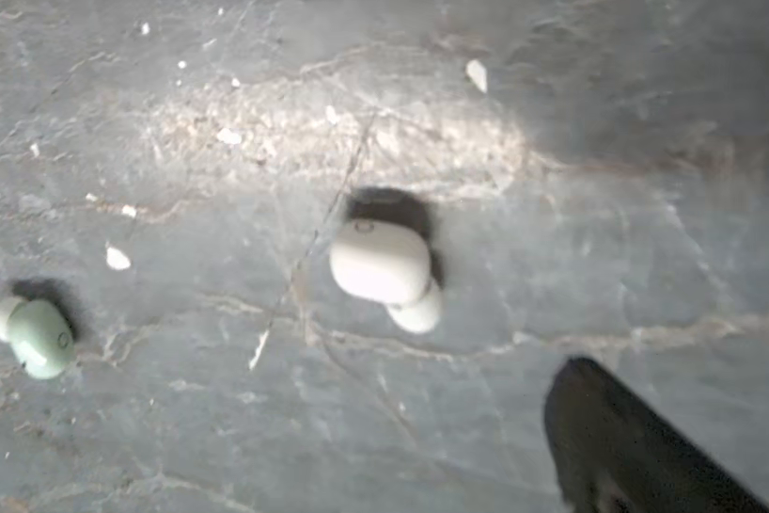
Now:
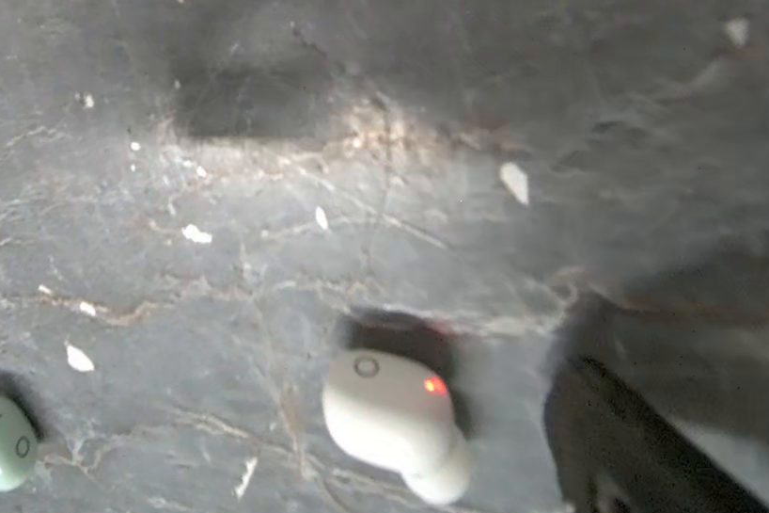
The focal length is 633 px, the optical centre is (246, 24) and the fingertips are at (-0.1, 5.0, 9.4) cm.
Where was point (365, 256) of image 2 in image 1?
[364, 143]
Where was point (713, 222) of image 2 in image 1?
[613, 96]
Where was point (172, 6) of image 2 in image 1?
out of view
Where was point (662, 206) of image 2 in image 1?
[579, 87]
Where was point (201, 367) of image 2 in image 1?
[226, 253]
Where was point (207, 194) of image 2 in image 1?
[240, 101]
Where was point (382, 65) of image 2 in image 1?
out of view
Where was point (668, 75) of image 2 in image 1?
out of view
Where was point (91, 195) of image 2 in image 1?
[140, 109]
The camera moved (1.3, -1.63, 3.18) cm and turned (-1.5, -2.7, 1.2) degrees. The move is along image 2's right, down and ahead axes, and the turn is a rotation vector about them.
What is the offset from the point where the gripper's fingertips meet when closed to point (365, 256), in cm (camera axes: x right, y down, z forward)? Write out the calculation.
Same point in image 1: (364, 143)
Lens distortion: small
Without the rotation = (364, 143) rotated by (1.5, 2.7, -1.2) degrees = (397, 124)
Parallax in y = 124 - 256 = -132 px
Pixels from centre = 124 - 24 = 100 px
Depth = (focal length · move down - pixels from centre · move ahead) / parallax = (633 · (-1.63) - 100 · 3.18) / (-132) = (-1031.79 - 318) / (-132) = -1349.79 / (-132) = 10.2 cm
Right of the camera ≈ 1.9 cm
Down from the camera ≈ 3.5 cm
Offset = (right, down, depth) - fingertips = (1.9, 3.5, 10.2) - (-0.1, 5.0, 9.4) = (2.0, -1.5, 0.8) cm
Between the fingers? maybe
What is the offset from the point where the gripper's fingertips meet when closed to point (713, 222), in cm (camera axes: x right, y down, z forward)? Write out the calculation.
Same point in image 1: (613, 96)
Lens distortion: small
Without the rotation = (613, 96) rotated by (1.5, 2.7, -1.2) degrees = (654, 73)
Parallax in y = 73 - 222 = -149 px
Pixels from centre = 73 - 24 = 49 px
Depth = (focal length · move down - pixels from centre · move ahead) / parallax = (633 · (-1.63) - 49 · 3.18) / (-149) = (-1031.79 - 155.82) / (-149) = -1187.61 / (-149) = 8.0 cm
Right of the camera ≈ 5.9 cm
Down from the camera ≈ 2.3 cm
Offset = (right, down, depth) - fingertips = (5.9, 2.3, 8.0) - (-0.1, 5.0, 9.4) = (6.0, -2.7, -1.4) cm
Between the fingers? no
